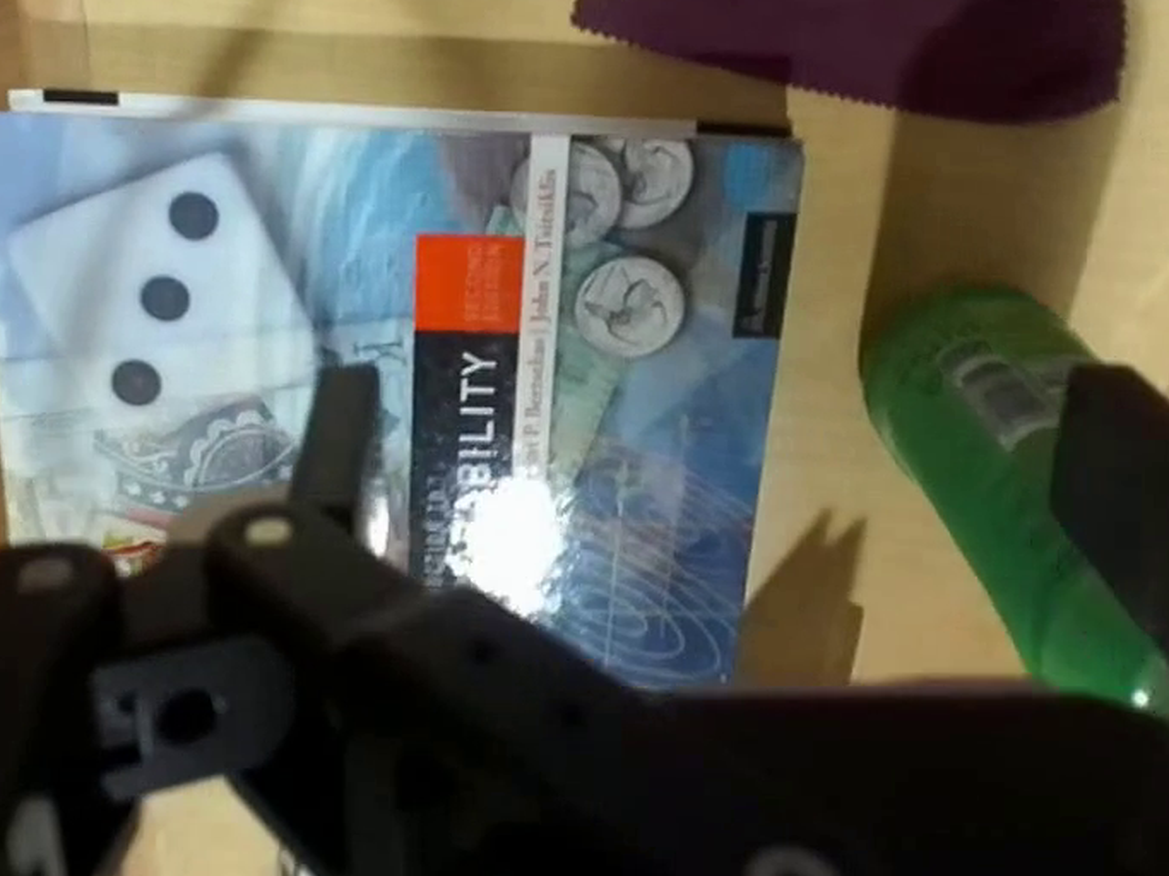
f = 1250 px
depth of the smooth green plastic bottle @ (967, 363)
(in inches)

Close to 14.1 inches.

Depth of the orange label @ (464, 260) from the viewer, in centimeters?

37.0 centimeters or so.

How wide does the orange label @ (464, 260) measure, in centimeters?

About 3.2 centimeters.

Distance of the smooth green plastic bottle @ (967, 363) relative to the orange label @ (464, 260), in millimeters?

Somewhere around 147 millimeters.

